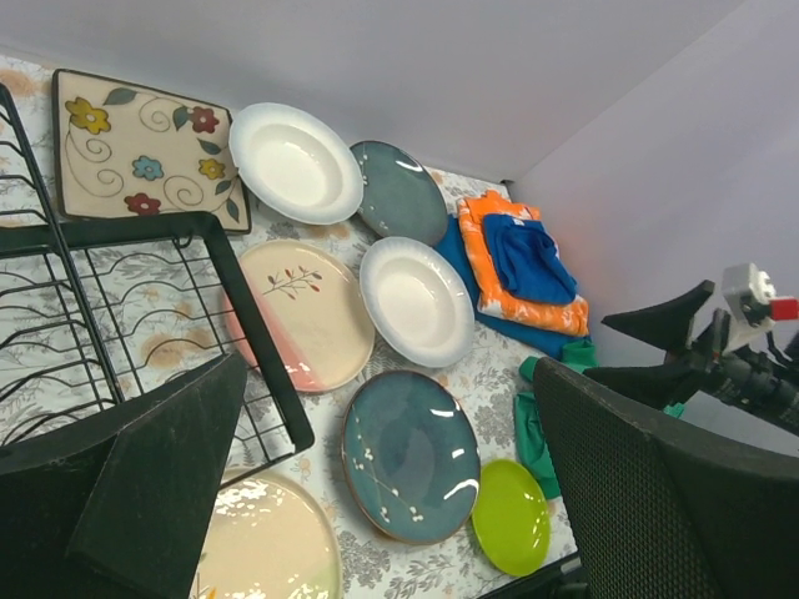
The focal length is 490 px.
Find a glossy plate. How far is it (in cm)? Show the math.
Pixel: (512, 514)
Edge pixels: (511, 461), (511, 574)
Size in the image = 574 - 461 = 113 px
Physical size ≈ 14.8 cm
Depth = focal length * physical size / size in the image = 490 * 14.8 / 113 = 64.2 cm
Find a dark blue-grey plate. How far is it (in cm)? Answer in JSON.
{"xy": [403, 205], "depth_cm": 83.6}
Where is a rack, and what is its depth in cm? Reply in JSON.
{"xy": [112, 305], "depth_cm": 50.4}
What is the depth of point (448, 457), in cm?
65.8
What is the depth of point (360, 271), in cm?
67.3
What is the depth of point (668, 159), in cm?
85.4
